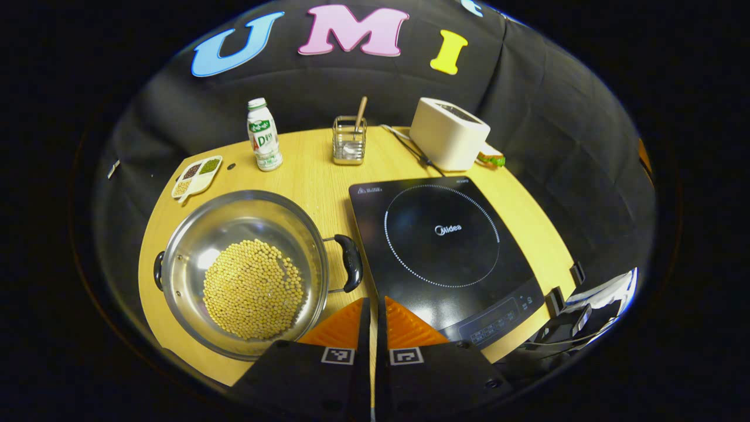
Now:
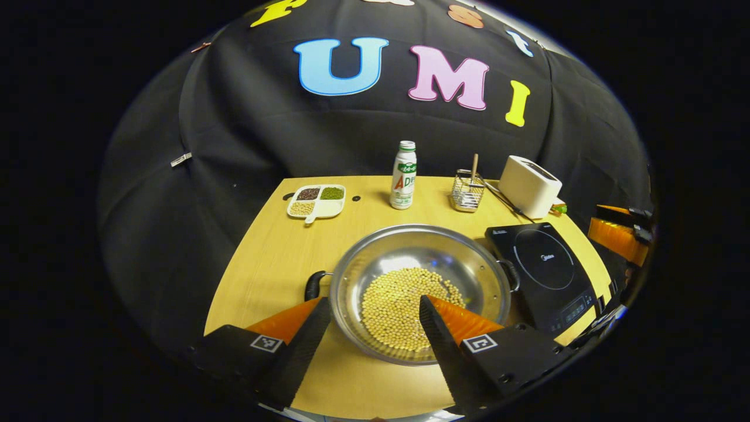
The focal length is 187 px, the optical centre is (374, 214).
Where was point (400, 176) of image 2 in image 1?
[253, 137]
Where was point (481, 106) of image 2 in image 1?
[394, 52]
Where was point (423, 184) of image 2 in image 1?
[310, 138]
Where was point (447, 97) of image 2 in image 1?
[348, 47]
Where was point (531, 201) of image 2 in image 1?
[444, 149]
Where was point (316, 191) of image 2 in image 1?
[198, 166]
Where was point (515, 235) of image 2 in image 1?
[395, 194]
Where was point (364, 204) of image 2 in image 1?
[236, 171]
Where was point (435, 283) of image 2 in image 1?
[272, 261]
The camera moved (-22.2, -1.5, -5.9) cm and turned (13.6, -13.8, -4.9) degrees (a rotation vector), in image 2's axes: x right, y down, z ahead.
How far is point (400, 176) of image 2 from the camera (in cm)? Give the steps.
Match in image 1: (253, 137)
Lens distortion: too large to triangulate
Depth by eye ≈ 45.8 cm
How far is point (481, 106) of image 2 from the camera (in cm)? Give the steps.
Match in image 1: (394, 52)
Lens distortion: too large to triangulate
Depth by eye ≈ 57.8 cm
